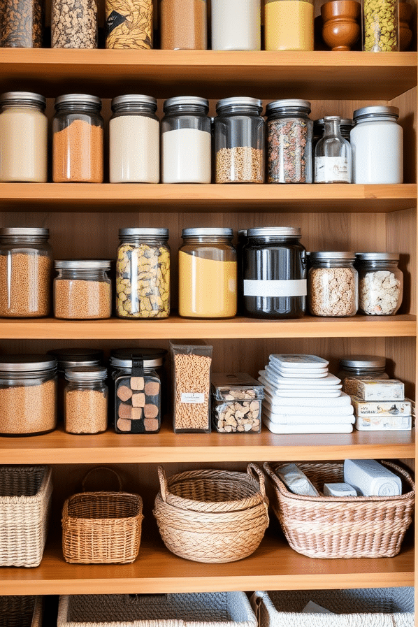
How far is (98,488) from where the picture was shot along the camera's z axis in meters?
2.04

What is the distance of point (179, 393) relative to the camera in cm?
175

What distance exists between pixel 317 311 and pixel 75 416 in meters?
0.63

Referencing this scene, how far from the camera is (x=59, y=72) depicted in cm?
166

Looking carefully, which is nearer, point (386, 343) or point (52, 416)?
point (52, 416)

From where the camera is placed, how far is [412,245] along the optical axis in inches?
76.0

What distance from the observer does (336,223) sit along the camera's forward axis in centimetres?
209

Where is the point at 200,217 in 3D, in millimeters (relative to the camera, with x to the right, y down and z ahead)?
(-23, -263, 2018)

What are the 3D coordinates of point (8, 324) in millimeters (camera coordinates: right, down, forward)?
(-451, 25, 1623)

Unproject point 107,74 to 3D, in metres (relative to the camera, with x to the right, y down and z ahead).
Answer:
(-0.23, -0.55, 1.68)

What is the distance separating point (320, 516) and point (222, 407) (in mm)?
345

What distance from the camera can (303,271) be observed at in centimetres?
178

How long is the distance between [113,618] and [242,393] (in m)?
0.73

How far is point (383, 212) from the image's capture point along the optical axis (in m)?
2.09

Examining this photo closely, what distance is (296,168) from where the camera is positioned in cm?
171

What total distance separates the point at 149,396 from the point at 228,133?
25.3 inches

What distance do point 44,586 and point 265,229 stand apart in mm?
963

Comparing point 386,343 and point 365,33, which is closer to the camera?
point 365,33

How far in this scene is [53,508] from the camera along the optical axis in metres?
2.07

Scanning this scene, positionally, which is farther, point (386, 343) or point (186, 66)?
point (386, 343)

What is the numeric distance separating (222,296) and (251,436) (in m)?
0.35
